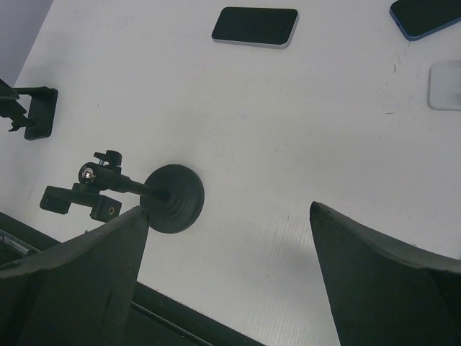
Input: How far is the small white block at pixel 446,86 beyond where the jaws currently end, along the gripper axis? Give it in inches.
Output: 9.4
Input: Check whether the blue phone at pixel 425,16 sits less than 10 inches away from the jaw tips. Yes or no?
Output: No.
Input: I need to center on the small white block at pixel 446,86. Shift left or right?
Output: right
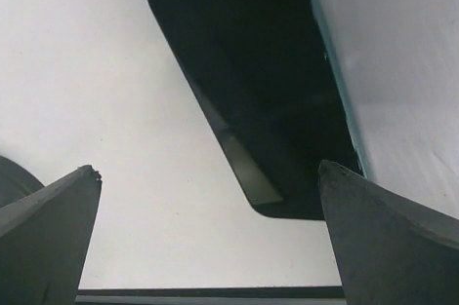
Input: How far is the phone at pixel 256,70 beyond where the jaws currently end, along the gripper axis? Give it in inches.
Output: 1.7
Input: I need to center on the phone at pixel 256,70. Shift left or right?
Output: right
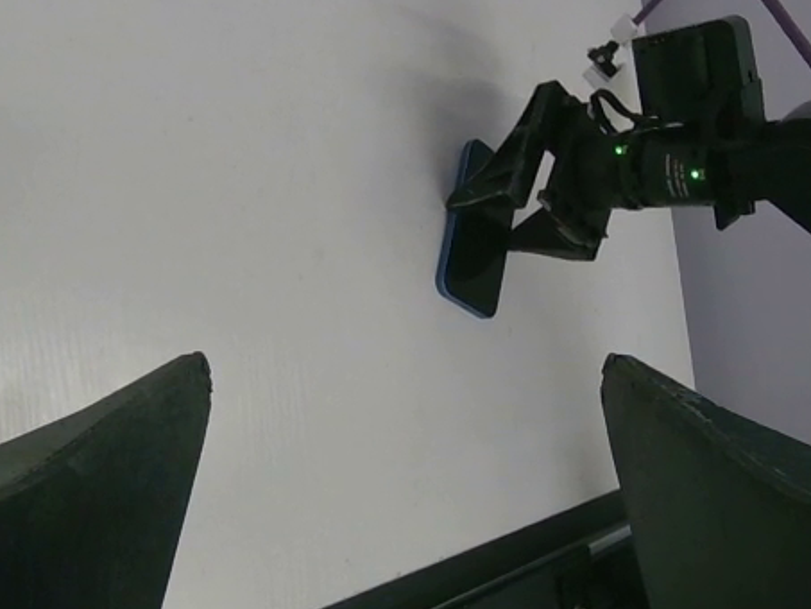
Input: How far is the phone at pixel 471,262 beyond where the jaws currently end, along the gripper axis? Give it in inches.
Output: 11.7
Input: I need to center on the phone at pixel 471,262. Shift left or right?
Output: right
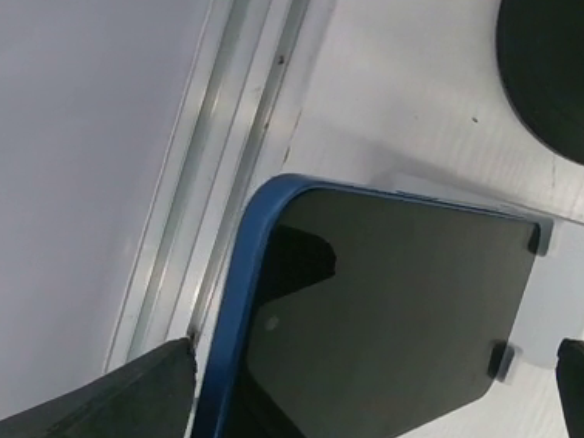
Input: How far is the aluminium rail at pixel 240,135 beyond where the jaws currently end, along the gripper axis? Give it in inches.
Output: 6.5
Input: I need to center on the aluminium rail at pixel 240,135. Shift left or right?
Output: left
